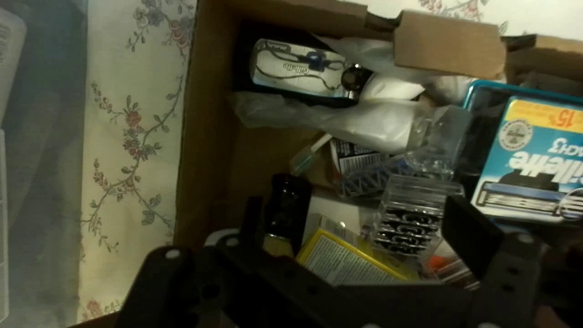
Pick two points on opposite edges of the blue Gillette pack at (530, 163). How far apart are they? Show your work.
True size ≈ 8.5 cm
Endpoints: (525, 221), (537, 98)
Size in the image = √((537 − 525)² + (221 − 98)²) = 124 px
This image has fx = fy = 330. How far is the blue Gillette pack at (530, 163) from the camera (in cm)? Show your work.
Depth = focal length × true size / size in the image = 330 × 8.5 / 124 = 22.6 cm
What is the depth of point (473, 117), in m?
0.226
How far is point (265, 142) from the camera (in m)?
0.295
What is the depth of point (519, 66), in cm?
24.2
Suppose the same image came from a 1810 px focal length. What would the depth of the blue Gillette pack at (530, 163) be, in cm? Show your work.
Depth = focal length × true size / size in the image = 1810 × 8.5 / 124 = 124.1 cm
